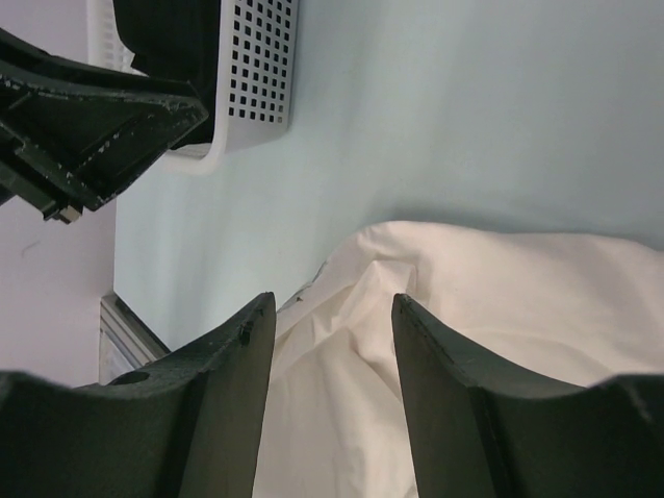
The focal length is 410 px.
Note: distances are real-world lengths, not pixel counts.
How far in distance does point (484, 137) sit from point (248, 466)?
25.8 centimetres

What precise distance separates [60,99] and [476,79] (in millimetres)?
253

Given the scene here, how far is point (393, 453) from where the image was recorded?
29.9 centimetres

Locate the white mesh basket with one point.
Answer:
(259, 72)

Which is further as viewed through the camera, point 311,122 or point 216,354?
point 311,122

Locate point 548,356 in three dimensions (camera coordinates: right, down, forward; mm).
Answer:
(140, 69, 258)

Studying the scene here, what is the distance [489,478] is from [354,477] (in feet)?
0.953

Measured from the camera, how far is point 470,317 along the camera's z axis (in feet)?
0.954

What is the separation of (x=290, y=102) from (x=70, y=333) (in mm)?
684

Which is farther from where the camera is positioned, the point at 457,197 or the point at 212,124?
the point at 212,124

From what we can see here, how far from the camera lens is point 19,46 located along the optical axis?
0.219 metres

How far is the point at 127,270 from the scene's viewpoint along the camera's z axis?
0.713m

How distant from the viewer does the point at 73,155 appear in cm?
22.3

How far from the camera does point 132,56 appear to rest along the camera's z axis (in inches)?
17.91

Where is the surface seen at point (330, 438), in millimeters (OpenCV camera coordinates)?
(-1, 148, 317)

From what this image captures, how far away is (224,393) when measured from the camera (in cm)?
8.2

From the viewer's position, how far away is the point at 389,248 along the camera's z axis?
310mm

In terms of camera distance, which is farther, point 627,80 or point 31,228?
point 31,228
